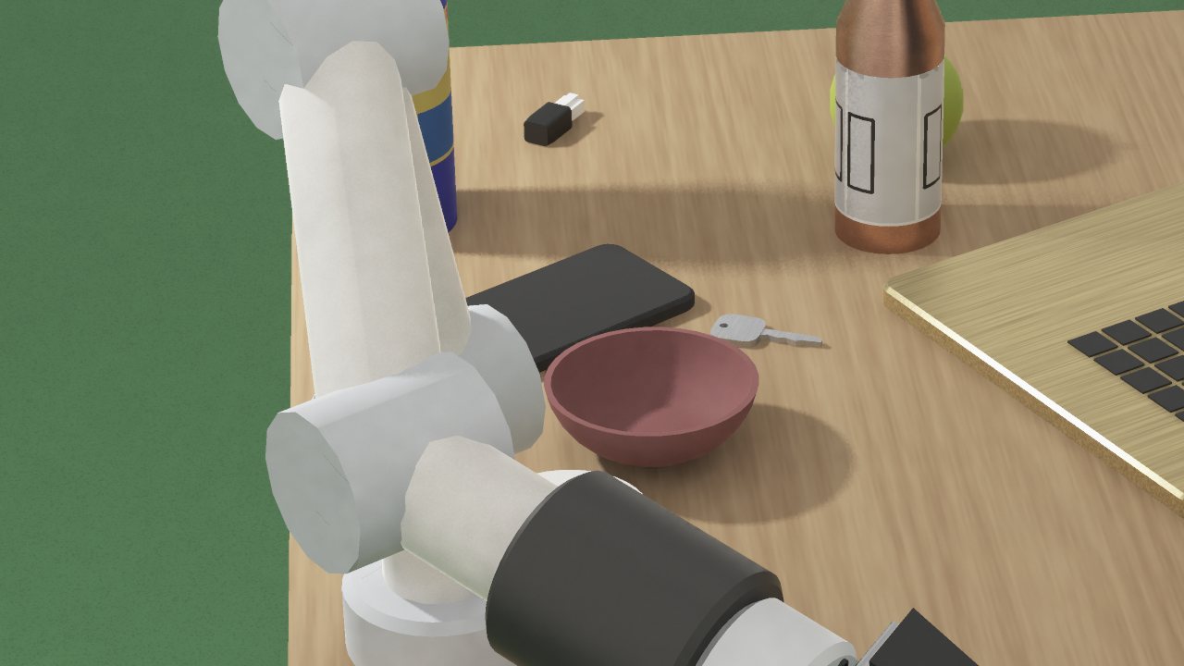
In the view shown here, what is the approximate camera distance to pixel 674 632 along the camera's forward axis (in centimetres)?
123.2

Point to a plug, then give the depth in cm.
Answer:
(552,120), 189.5 cm

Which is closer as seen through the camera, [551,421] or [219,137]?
[551,421]

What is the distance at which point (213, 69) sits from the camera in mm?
3474

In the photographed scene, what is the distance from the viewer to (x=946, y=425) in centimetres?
165.5

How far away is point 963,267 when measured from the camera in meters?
1.753

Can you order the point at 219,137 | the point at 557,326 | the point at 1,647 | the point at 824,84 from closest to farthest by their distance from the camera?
the point at 557,326 → the point at 824,84 → the point at 1,647 → the point at 219,137

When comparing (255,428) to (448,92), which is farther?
(255,428)

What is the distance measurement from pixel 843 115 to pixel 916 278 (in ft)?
0.285

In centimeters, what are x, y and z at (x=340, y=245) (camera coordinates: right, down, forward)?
(-9.0, -3.1, 135.0)

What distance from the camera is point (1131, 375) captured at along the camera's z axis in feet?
5.455

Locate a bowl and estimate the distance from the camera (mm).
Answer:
(651, 394), 1671 mm

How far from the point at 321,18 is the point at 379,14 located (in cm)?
2.4

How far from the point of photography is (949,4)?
3.556 meters

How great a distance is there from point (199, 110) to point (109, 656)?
0.860 metres

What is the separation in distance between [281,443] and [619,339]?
379 millimetres

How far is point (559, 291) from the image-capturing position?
1751 mm

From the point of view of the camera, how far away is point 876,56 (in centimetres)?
174.2

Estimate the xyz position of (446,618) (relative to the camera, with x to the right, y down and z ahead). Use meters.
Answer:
(-0.057, 0.111, 1.472)
